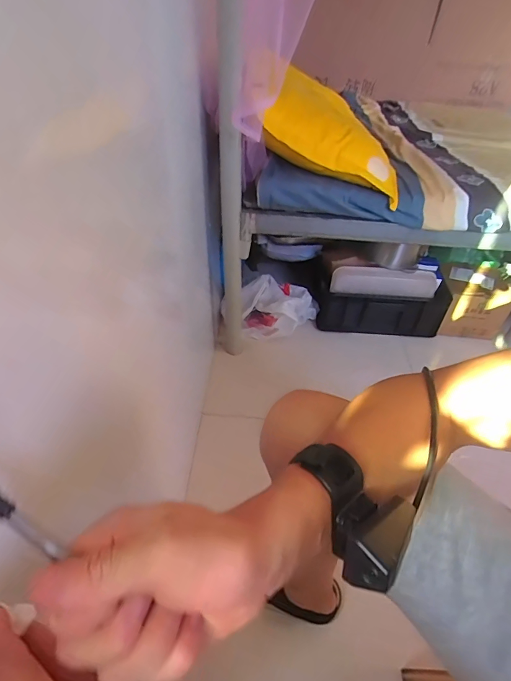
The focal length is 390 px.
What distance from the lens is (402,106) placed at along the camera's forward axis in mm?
1392

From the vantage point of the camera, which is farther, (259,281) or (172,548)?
(259,281)

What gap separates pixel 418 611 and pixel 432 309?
3.191 ft

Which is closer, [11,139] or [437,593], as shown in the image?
[437,593]

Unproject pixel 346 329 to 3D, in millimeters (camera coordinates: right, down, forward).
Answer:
(304, -36, 1310)

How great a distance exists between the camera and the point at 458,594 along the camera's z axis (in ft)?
1.231

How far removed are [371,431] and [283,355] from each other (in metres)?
0.935

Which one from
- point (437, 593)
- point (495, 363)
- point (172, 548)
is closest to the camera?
point (172, 548)

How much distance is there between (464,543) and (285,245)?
3.481ft

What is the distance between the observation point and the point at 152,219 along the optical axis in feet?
3.540

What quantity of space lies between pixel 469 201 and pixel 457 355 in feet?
1.863

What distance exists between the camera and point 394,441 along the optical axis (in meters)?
0.317

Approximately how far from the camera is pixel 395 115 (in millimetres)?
1357

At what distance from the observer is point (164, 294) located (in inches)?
48.59

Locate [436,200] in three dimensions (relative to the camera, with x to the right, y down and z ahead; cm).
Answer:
(39.5, -30.7, 85.4)

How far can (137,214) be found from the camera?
1077mm

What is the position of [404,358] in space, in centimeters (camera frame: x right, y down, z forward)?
(49.3, 5.8, 129.3)

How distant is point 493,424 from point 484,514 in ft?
0.420

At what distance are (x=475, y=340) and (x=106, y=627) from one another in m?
1.364

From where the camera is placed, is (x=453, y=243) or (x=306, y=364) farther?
(x=306, y=364)

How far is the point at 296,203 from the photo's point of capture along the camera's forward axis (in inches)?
35.55

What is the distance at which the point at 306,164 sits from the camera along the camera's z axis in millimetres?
853

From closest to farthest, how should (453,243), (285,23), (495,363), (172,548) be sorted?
(172,548)
(495,363)
(285,23)
(453,243)
